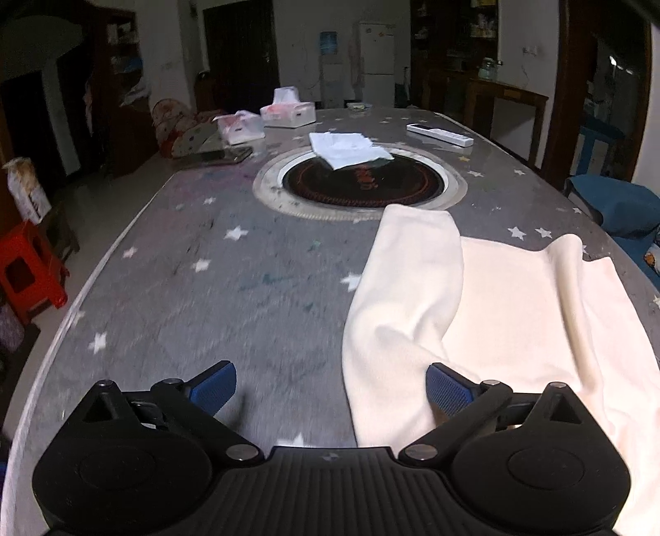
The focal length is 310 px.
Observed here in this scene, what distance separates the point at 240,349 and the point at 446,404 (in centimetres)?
14.2

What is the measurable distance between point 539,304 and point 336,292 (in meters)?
0.170

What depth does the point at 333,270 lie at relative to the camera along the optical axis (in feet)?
0.869

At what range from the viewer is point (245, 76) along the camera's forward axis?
11.964 feet

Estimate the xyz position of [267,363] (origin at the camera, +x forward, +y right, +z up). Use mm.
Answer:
(197, -43, -49)

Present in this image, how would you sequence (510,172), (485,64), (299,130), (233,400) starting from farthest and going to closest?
1. (485,64)
2. (299,130)
3. (510,172)
4. (233,400)

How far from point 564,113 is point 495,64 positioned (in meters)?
0.808

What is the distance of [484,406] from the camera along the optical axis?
0.079m

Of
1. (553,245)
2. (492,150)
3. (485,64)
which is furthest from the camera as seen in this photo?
(485,64)

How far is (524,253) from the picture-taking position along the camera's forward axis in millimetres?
257

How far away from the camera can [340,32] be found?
334.7cm

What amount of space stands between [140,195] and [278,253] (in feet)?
8.669

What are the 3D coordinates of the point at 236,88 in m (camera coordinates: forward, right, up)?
(3.727, -1.439, 3.038)

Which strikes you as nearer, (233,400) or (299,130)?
(233,400)

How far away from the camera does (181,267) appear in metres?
0.282

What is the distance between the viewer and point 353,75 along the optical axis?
3.765 metres

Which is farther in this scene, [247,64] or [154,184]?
[247,64]

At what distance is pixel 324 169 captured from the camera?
1.500 ft

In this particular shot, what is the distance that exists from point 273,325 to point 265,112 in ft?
2.246

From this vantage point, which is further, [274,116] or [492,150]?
[274,116]

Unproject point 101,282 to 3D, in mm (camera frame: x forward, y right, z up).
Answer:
(275, -261, 9)

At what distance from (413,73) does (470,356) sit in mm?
4951

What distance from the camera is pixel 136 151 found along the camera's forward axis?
286.2cm
